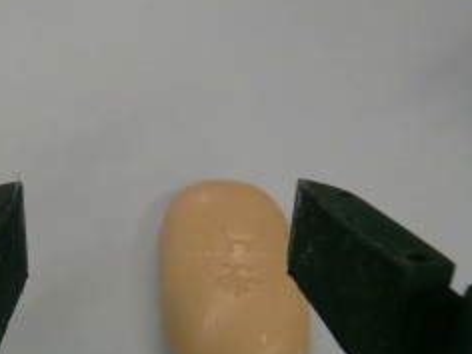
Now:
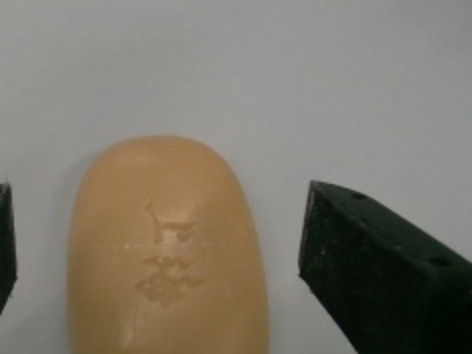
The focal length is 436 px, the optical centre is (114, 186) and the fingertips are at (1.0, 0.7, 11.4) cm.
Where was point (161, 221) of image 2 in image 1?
[231, 237]
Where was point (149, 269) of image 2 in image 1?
[224, 270]
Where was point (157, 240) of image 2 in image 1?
[229, 250]
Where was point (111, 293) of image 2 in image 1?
[197, 285]
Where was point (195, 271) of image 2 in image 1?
[257, 273]
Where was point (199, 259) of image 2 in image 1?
[259, 265]
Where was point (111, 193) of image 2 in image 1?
[193, 216]
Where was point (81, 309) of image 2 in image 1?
[172, 295]
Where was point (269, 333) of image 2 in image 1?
[311, 321]
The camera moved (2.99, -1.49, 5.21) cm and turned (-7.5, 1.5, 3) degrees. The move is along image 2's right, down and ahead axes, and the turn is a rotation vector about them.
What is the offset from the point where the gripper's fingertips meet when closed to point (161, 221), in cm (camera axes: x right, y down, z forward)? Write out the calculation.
Match in image 1: (231, 237)
Lens distortion: small
With the camera's turn undone = (231, 237) rotated by (7.5, -1.5, -3) degrees = (219, 174)
Shift in x = 219 - 161 = 58 px
Pixels from centre = 219 - 114 = 105 px
Depth = (focal length × move right - pixels from centre × move ahead) / shift = (436 × 2.99 - 105 × 5.21) / 58 = (1303.64 - 547.05) / 58 = 756.59 / 58 = 13.0 cm
Right of the camera = (x - centre x) × depth / focal length = (161 - 114) × 13.0 / 436 = 1.4 cm
Down from the camera = (y - centre y) × depth / focal length = (221 - 186) × 13.0 / 436 = 1.0 cm
From the fingertips = (right, down, depth) - fingertips = (1.4, 1.0, 13.0) - (1.0, 0.7, 11.4) = (0.4, 0.3, 1.6) cm
Would closing now pinch that exact spot? maybe
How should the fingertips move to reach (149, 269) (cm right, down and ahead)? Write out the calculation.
Match in image 1: (224, 270)
Lens distortion: small
With the camera's turn undone = (224, 270) rotated by (7.5, -1.5, -3) degrees = (213, 206)
Shift in x = 213 - 149 = 64 px
Pixels from centre = 213 - 114 = 99 px
Depth = (focal length × move right - pixels from centre × move ahead) / shift = (436 × 2.99 - 99 × 5.21) / 64 = (1303.64 - 515.79) / 64 = 787.85 / 64 = 12.3 cm
Right of the camera = (x - centre x) × depth / focal length = (149 - 114) × 12.3 / 436 = 1.0 cm
Down from the camera = (y - centre y) × depth / focal length = (269 - 186) × 12.3 / 436 = 2.3 cm
From the fingertips = (right, down, depth) - fingertips = (1.0, 2.3, 12.3) - (1.0, 0.7, 11.4) = (0.0, 1.6, 0.9) cm
Would closing now pinch that exact spot? maybe
